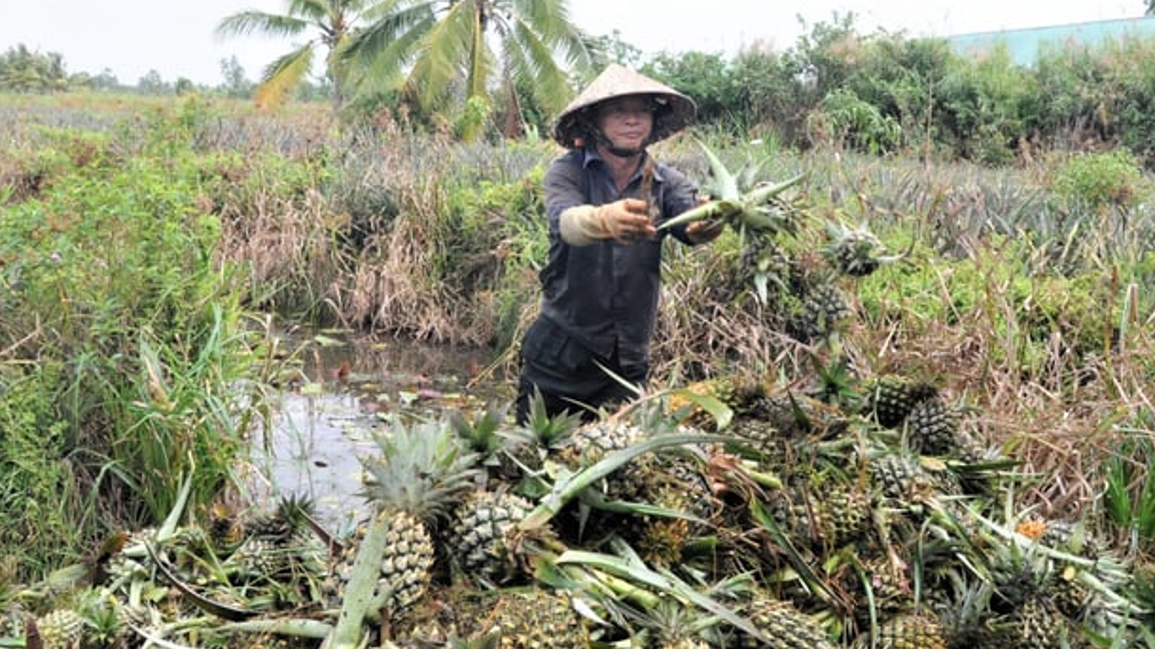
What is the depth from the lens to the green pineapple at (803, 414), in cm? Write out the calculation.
Edge pixels: (764, 406), (844, 431)
True span across the line of sight ≈ 16.7 cm
Span in pixels = √((844 - 764)² + (431 - 406)²) = 84 px
Focal length ≈ 1020 px
Distance = focal length · true span / span in pixels = 1020 · 16.7 / 84 = 202.8 cm
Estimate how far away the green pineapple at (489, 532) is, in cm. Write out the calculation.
Edge pixels: (490, 491), (491, 585)
True span across the line of sight ≈ 14.9 cm
Span in pixels = √((491 - 490)² + (585 - 491)²) = 94 px
Distance = focal length · true span / span in pixels = 1020 · 14.9 / 94 = 161.7 cm
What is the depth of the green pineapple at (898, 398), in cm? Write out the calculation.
Edge pixels: (867, 393), (938, 393)
True span across the line of sight ≈ 15.4 cm
Span in pixels = 938 - 867 = 71 px
Distance = focal length · true span / span in pixels = 1020 · 15.4 / 71 = 221.2 cm
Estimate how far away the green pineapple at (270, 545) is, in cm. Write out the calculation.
Edge pixels: (224, 567), (321, 528)
True span across the line of sight ≈ 19.2 cm
Span in pixels = √((321 - 224)² + (567 - 528)²) = 105 px
Distance = focal length · true span / span in pixels = 1020 · 19.2 / 105 = 186.5 cm
